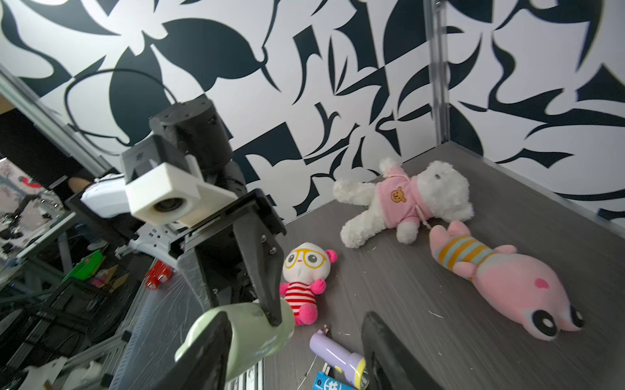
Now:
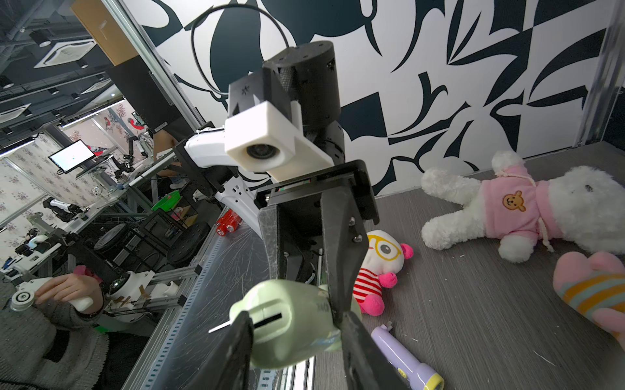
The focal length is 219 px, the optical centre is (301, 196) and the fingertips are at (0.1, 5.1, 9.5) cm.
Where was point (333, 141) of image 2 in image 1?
[232, 177]
